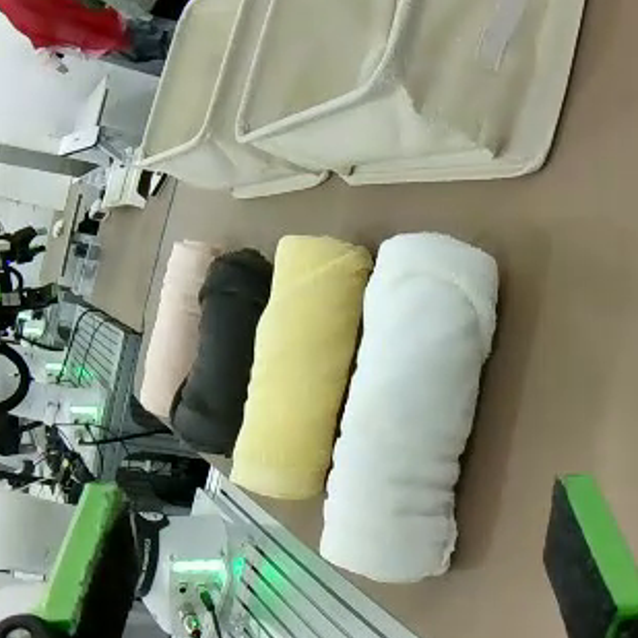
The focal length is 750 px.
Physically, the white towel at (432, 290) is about 20.4 cm in length.
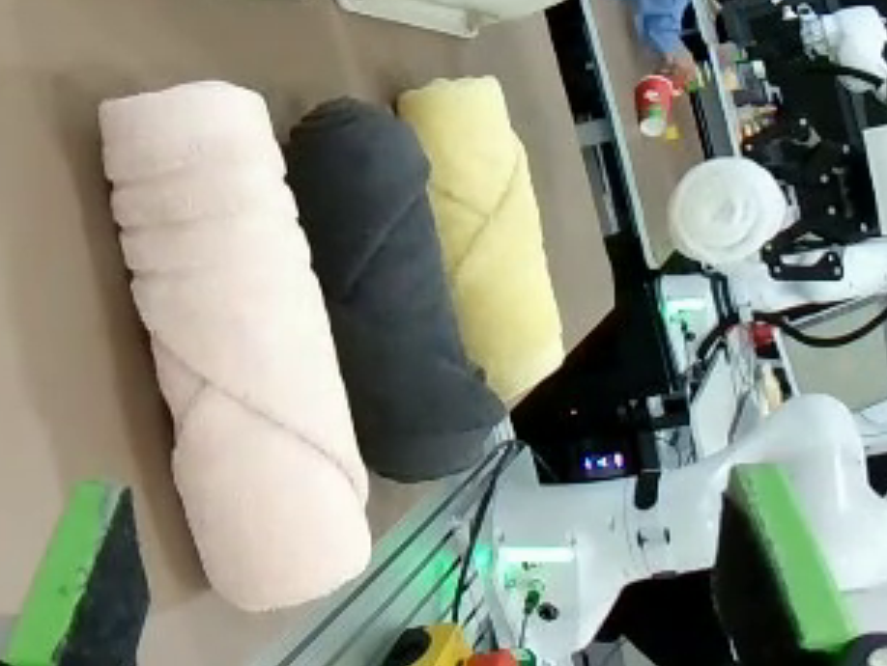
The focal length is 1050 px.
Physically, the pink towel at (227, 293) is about 21.0 cm in length.
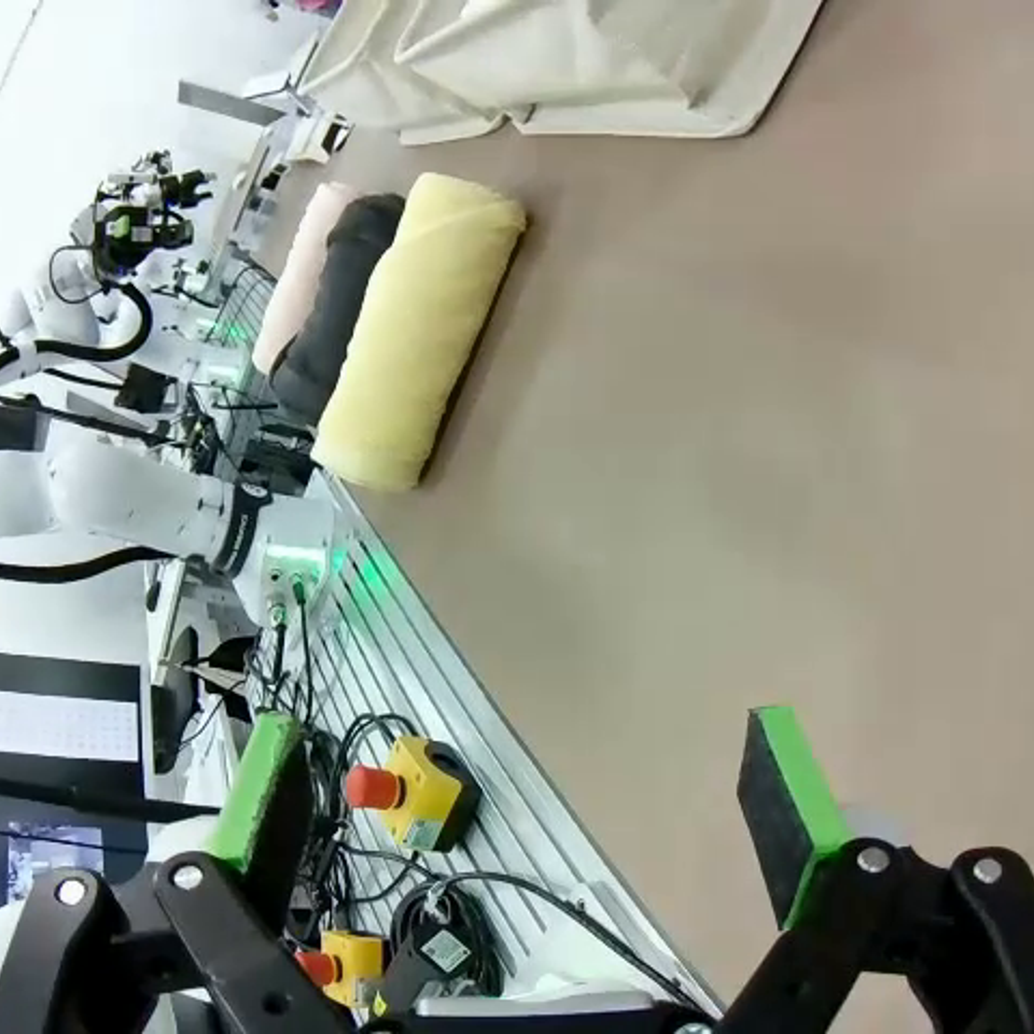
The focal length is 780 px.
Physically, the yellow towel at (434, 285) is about 20.6 cm in length.
